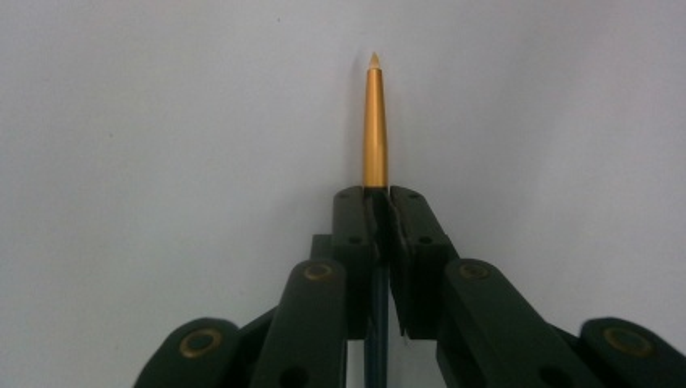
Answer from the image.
Operator: Can you tell how far the surface at (x=38, y=110) is from the camera? Answer in centimeters.
Robot: 10.6 cm from the camera.
Operator: Check whether the distance from the camera to the surface at (x=130, y=240) is below 20 cm.
Robot: Yep
Operator: Where along the depth axis is the surface at (x=164, y=191), counting from the camera? Answer in centimeters.
Robot: It's about 11.0 cm away.
Operator: How far off is the surface at (x=515, y=241) from whoever took this picture? Answer in centimeters.
Robot: That's 11.9 cm.
Operator: Can you tell how far the surface at (x=550, y=314) is from the camera? Answer in centimeters.
Robot: Maybe 12.0 cm.
Operator: What's the z-distance of the surface at (x=38, y=362) from the camera? Answer in centimeters.
Robot: I'd say 10.7 cm.
Operator: Report the depth value at the surface at (x=18, y=354). Answer in centimeters.
Robot: It's roughly 10.6 cm from the lens.
